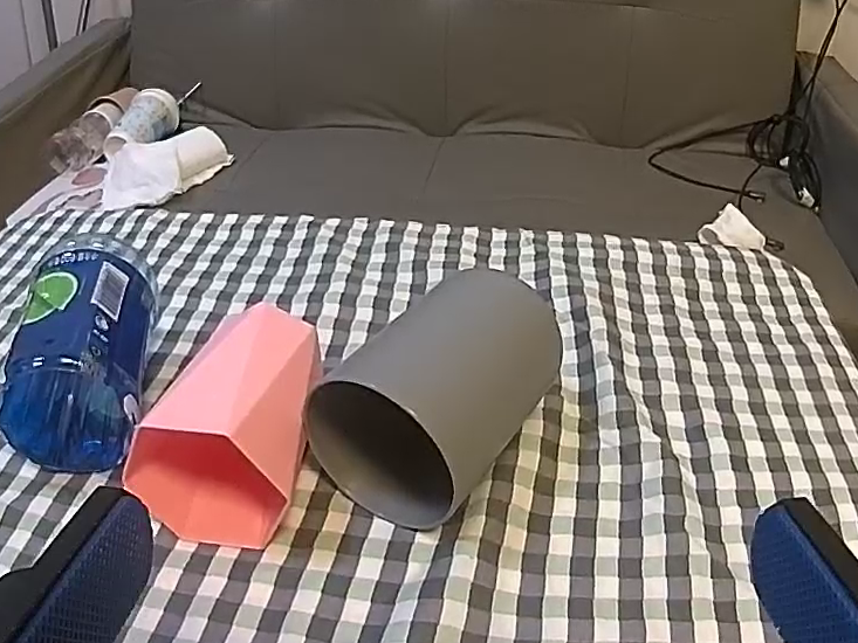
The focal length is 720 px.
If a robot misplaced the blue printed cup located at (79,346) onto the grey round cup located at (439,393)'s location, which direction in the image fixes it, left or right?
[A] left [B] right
A
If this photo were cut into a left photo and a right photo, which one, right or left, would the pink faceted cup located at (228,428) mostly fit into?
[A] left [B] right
A
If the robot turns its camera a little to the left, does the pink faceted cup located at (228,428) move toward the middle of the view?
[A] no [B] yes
B
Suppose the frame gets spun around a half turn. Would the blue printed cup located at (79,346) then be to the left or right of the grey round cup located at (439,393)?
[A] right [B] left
A
